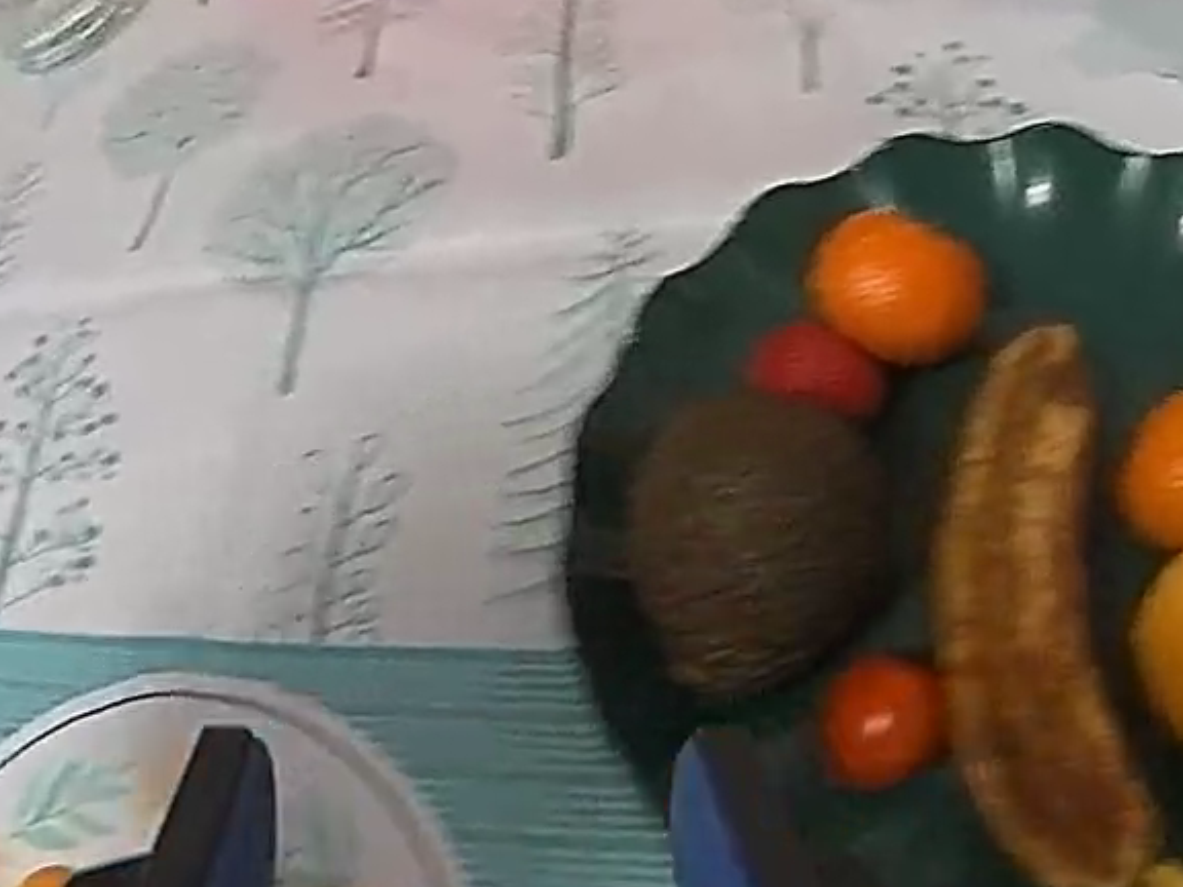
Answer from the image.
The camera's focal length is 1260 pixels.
Would a coin placed midway between the browned banana at (1034, 621) and the dark round fruit at (754, 541) be on the left of the dark round fruit at (754, 541) in the photo?
=> no
Does a tool sliding straight from the dark round fruit at (754, 541) to the browned banana at (1034, 621) move toward the image's right edge?
=> yes
